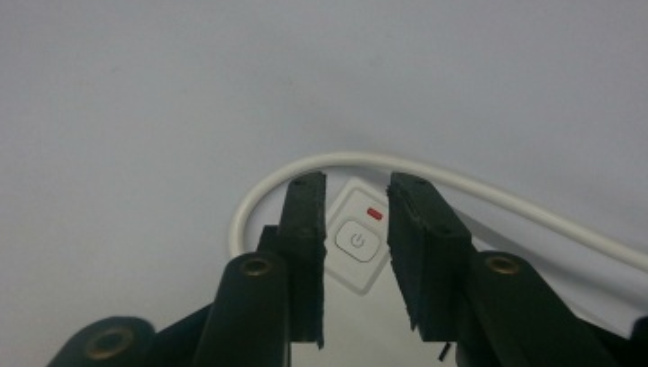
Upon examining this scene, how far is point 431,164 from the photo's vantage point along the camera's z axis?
0.650ft

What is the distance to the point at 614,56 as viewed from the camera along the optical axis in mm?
211

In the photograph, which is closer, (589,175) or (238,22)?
(589,175)

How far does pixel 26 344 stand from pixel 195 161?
11.6cm

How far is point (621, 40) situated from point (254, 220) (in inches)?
8.72

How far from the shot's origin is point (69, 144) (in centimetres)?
21.5

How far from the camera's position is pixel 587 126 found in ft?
0.656

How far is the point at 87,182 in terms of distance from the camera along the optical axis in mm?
207

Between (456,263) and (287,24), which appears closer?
(456,263)

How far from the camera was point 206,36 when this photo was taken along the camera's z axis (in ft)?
0.760

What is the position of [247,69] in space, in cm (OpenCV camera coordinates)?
(-4.4, -6.5, 22.3)

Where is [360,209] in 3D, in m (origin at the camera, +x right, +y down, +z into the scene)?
(0.015, 0.011, 0.166)

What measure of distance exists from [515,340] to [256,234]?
149 millimetres

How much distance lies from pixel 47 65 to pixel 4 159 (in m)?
0.062

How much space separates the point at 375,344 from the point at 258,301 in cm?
10.3

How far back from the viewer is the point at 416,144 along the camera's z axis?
20.2 cm

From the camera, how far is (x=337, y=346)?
0.498ft

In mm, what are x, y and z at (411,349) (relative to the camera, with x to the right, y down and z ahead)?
(33, 64, 150)

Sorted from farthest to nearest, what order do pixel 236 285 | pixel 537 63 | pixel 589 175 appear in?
pixel 537 63, pixel 589 175, pixel 236 285

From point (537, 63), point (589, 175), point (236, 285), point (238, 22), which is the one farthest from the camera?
point (238, 22)

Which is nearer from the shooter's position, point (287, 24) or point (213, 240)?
point (213, 240)

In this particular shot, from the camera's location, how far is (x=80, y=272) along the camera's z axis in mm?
192

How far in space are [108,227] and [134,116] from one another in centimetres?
6.4
